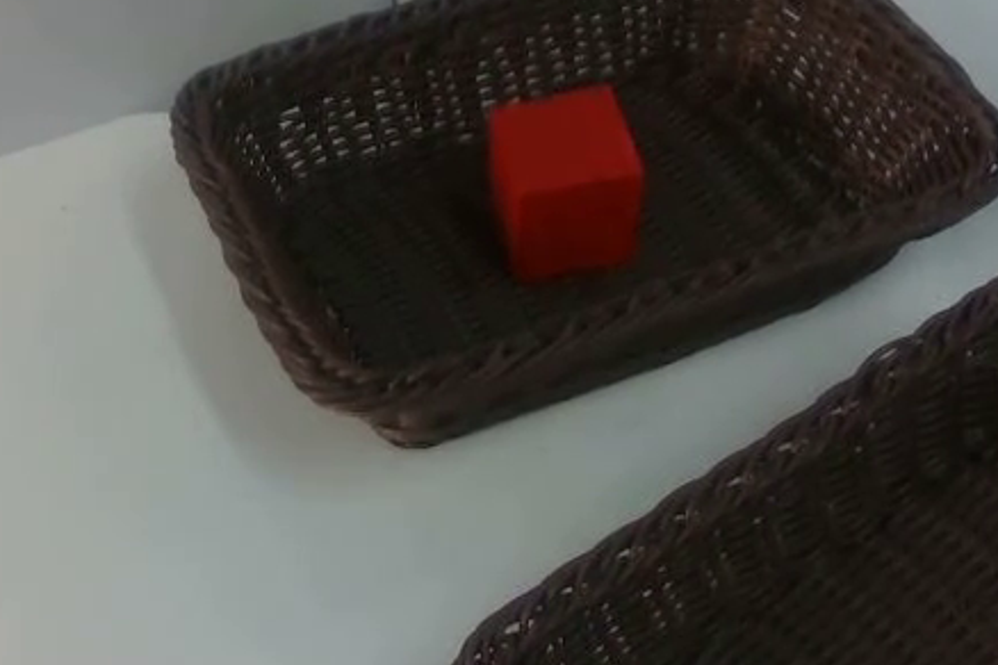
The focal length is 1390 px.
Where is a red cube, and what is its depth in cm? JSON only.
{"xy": [568, 171], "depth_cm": 52.8}
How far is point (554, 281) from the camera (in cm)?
56.6
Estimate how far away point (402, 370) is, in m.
0.47
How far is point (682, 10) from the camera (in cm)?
62.1
